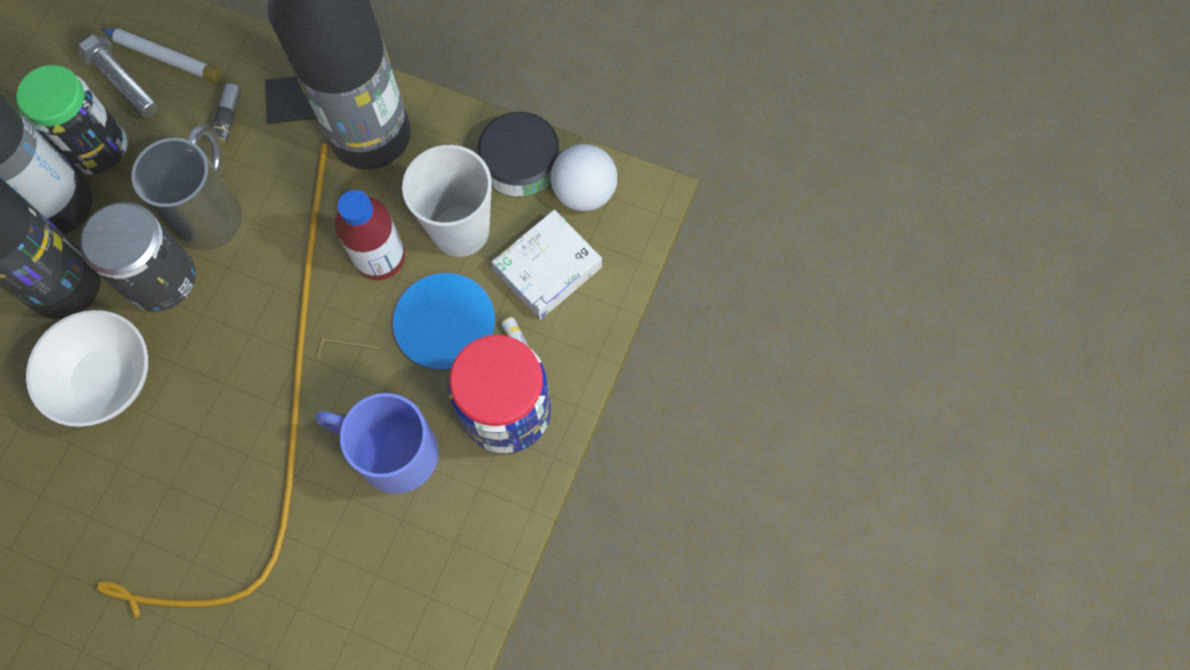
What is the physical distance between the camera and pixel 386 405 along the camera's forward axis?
108.3 centimetres

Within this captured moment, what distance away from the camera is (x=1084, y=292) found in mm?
1847

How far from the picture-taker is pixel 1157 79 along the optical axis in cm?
196.9

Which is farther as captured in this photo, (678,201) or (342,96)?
(678,201)

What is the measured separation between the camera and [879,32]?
6.578ft

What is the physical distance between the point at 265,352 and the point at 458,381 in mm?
247

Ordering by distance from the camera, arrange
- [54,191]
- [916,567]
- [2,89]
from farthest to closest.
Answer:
[916,567]
[2,89]
[54,191]

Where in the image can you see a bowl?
[87,368]

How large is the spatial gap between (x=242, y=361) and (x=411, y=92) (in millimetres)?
341

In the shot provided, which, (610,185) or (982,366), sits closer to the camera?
(610,185)

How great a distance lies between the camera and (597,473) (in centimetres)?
176.3

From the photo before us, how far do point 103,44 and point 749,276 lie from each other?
102.3 cm

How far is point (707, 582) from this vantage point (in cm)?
170.9

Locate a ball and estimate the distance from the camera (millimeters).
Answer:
(584,177), 1136 millimeters

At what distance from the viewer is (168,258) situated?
3.614 ft

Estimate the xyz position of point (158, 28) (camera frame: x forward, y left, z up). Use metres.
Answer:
(1.271, 0.482, 0.339)

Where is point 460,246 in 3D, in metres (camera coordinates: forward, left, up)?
(1.143, 0.134, 0.088)

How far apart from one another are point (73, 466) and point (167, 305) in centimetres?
17.9

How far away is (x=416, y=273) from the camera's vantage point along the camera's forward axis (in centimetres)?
117.5
